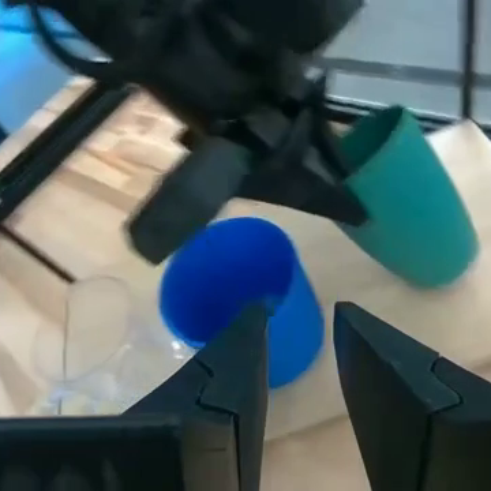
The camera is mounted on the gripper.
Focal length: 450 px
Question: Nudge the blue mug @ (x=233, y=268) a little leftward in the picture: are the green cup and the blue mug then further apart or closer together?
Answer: further apart

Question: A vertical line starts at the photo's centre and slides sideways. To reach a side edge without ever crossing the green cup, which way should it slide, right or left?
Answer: left

